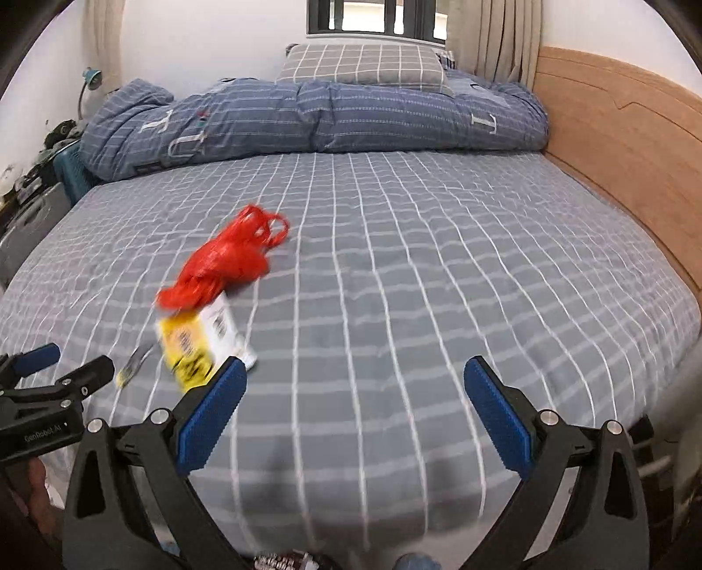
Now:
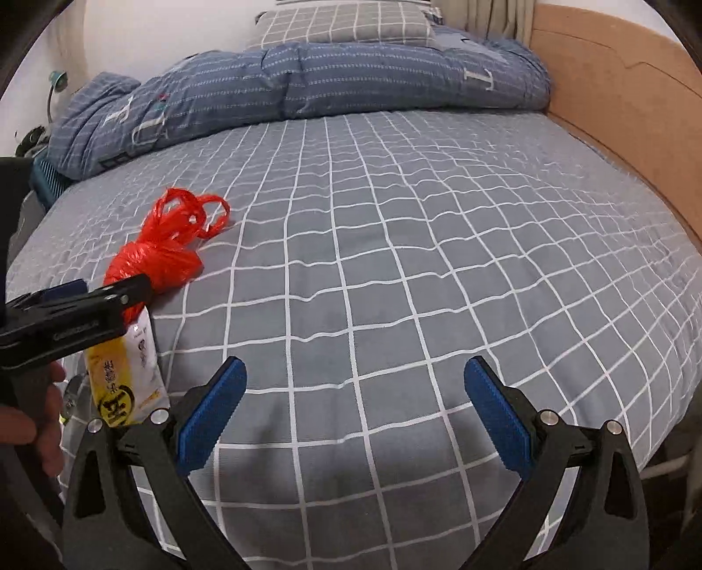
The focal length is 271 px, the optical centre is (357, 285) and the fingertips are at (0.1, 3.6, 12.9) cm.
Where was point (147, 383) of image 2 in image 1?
[227, 349]
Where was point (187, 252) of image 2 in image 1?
[259, 254]
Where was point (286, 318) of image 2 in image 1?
[342, 309]
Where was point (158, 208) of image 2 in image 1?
[241, 217]
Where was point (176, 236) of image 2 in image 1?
[247, 241]
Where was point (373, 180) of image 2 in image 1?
[396, 215]
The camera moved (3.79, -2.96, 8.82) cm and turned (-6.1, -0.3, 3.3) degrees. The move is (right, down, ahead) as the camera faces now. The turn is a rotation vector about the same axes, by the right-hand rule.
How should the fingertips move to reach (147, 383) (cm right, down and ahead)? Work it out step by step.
Match in image 1: (227, 349)
Lens distortion: too large to triangulate
Depth ~ 14.7 cm
Right of the camera ~ -15.7 cm
Down from the camera ~ 7.3 cm
From the fingertips = (right, down, depth) - fingertips = (-15.7, 7.3, 14.7) - (0.1, 3.6, 12.9) = (-15.8, 3.7, 1.8) cm
Is that point where the fingertips would close? no
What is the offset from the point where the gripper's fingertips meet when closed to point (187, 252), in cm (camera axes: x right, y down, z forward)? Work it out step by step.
Match in image 1: (259, 254)
Lens distortion: too large to triangulate
Depth ~ 20.6 cm
Right of the camera ~ -15.2 cm
Down from the camera ~ -3.0 cm
From the fingertips = (right, down, depth) - fingertips = (-15.2, -3.0, 20.6) - (0.1, 3.6, 12.9) = (-15.3, -6.6, 7.7) cm
Is that point where the fingertips would close? no
